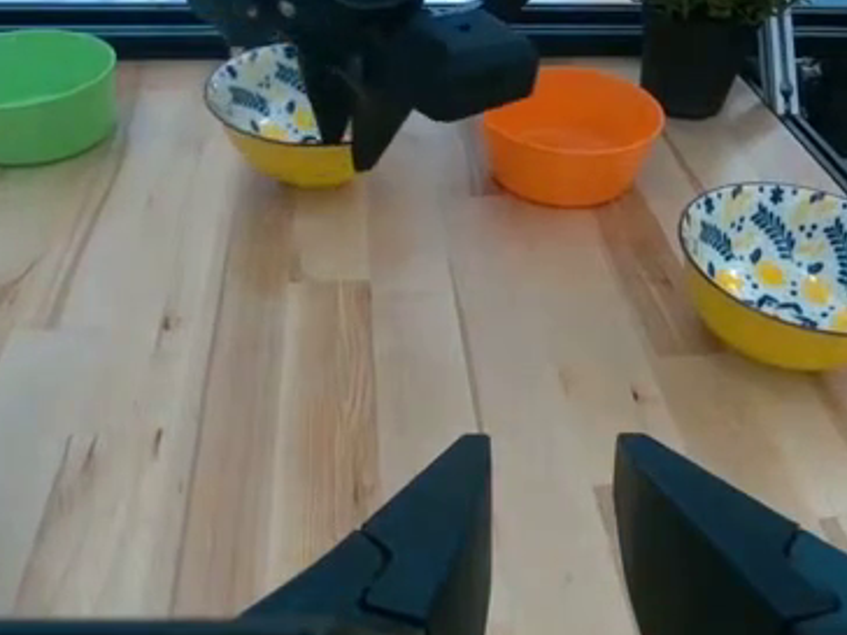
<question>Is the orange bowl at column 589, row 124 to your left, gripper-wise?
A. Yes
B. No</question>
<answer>B</answer>
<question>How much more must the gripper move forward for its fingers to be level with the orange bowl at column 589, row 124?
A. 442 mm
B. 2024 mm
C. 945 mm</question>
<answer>A</answer>
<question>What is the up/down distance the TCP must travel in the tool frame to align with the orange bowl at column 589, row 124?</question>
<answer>Up 20 mm.</answer>
